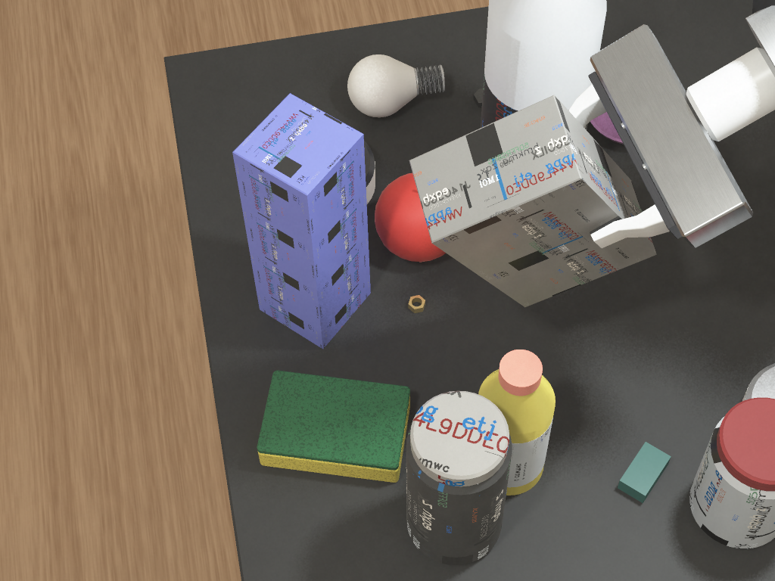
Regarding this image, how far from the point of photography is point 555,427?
1.121 m

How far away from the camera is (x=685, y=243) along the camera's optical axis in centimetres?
121.4

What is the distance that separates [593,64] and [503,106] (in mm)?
155

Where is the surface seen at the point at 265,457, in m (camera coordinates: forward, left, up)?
(1.090, 0.095, -0.129)

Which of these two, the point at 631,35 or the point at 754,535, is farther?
the point at 754,535

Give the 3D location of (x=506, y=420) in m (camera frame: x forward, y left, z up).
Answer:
(0.996, -0.084, -0.092)

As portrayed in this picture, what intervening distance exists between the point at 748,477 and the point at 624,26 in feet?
1.770

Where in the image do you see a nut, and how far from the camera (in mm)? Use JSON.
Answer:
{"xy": [416, 308], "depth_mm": 1174}

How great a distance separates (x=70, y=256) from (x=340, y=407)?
3.667 feet

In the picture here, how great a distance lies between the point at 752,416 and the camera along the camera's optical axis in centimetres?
99.4

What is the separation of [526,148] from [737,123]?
143 millimetres

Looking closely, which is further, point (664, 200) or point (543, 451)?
point (543, 451)

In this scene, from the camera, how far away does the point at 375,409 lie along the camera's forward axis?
1098 millimetres

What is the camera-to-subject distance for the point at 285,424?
1092mm

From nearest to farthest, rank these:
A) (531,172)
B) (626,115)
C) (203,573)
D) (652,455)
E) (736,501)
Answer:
(531,172) < (626,115) < (736,501) < (652,455) < (203,573)

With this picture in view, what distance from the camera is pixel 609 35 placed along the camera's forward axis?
134.3cm

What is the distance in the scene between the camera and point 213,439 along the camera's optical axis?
1.949 metres

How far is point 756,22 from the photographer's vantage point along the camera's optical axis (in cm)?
88.9
